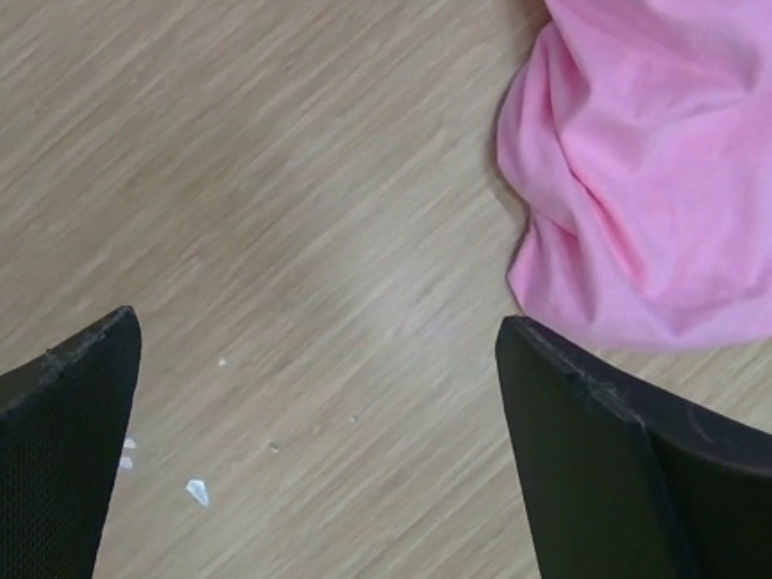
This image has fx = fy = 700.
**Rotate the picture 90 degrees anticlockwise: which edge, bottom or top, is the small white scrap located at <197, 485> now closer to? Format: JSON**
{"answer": "bottom"}

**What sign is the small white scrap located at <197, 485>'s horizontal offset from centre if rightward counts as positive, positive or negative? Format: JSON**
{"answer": "negative"}

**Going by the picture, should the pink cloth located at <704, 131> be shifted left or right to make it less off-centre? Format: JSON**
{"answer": "left"}

